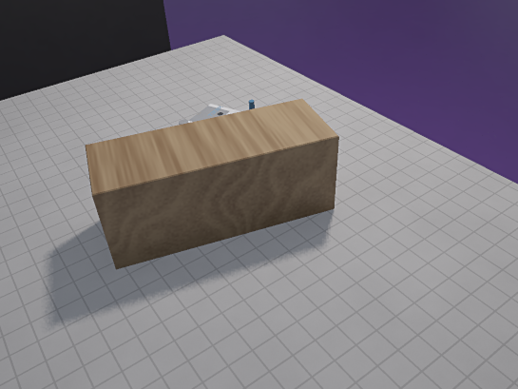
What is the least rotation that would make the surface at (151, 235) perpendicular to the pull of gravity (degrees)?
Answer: 90 deg
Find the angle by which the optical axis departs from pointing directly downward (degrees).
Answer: 51 deg
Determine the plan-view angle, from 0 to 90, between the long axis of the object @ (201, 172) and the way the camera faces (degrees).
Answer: 72 deg
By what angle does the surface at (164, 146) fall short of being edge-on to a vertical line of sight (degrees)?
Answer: 90 deg
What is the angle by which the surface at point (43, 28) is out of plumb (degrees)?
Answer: 0 deg
